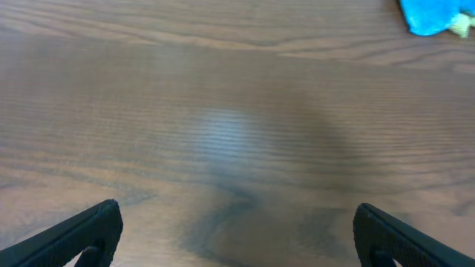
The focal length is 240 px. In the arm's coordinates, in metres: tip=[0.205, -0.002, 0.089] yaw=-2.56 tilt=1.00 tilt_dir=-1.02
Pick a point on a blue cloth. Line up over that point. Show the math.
Blue cloth: pixel (429, 14)
Going straight down, the gripper lands at: (229, 250)
Gap right in the picture ≈ 0.266 m
Gap up in the picture ≈ 0.294 m
Picture right, in the arm's axes = (cos(yaw), sin(yaw)) = (cos(-2.56), sin(-2.56)) = (-0.836, -0.549)
Picture up, in the arm's axes = (-sin(yaw), cos(yaw)) = (0.549, -0.836)
Move = gap right * picture right + gap up * picture up = 0.266 * (-0.836, -0.549) + 0.294 * (0.549, -0.836) = (-0.061, -0.392) m
Goal = tip + move = (0.205, -0.002) + (-0.061, -0.392) = (0.144, -0.394) m
Length of the move = sqrt((-0.061)^2 + (-0.392)^2) = 0.397 m
Lined up to begin with (within 0.02 m)? 0.397 >= 0.02, so no
